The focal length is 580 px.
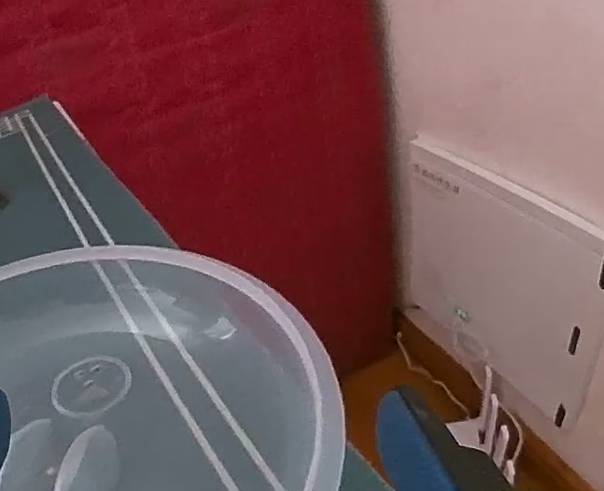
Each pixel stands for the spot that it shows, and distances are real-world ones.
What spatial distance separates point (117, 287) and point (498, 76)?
611 millimetres

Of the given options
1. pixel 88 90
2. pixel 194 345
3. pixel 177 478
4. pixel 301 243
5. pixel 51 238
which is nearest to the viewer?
pixel 177 478

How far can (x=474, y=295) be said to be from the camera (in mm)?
919

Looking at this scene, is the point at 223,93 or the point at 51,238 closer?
the point at 51,238

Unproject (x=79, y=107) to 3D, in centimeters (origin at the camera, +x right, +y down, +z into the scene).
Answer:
(-27.5, -17.5, 66.9)

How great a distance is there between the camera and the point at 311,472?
168 mm

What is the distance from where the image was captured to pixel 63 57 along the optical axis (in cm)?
63.5

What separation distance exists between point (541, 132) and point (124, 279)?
0.593 metres

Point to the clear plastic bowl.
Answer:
(287, 346)

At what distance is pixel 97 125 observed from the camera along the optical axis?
691mm

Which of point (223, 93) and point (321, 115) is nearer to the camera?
point (223, 93)

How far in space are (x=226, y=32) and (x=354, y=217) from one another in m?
0.400

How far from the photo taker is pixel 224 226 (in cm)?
85.6

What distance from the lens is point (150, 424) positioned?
0.226 meters

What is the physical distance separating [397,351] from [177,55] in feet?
2.534

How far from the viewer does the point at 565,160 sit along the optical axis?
0.666 meters

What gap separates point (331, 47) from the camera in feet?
2.737

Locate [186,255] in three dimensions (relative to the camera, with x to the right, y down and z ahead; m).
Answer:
(-0.054, 0.005, 0.266)
